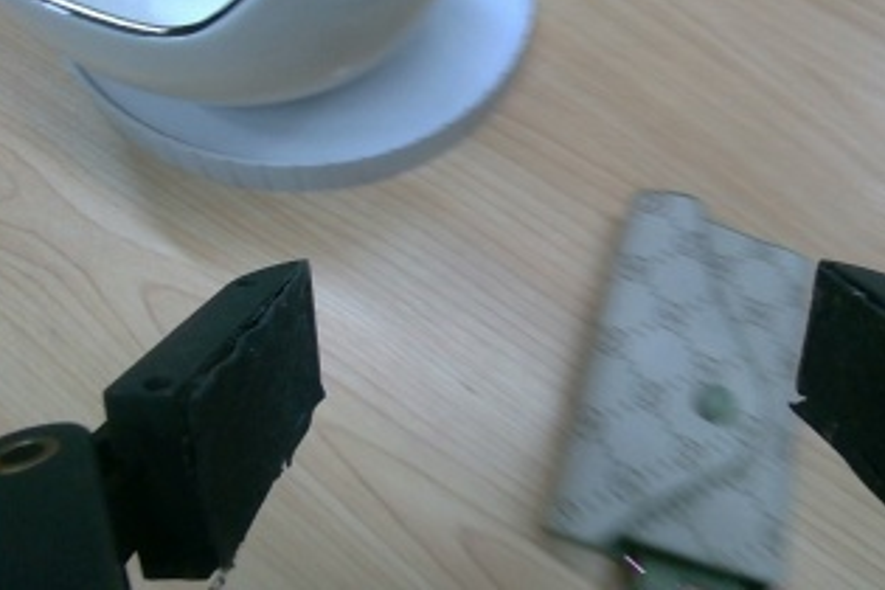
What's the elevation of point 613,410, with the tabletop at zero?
Its height is 22 mm.
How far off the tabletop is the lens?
The camera is at 181 mm.
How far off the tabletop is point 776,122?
Its height is 0 mm.
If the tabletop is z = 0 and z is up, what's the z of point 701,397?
It's 25 mm up.
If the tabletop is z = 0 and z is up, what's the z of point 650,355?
It's 23 mm up.
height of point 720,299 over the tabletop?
It's 20 mm up.
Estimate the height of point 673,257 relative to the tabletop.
It's 21 mm up.
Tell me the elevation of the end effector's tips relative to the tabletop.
The drop is 78 mm.
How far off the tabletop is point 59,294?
It's 0 mm up.
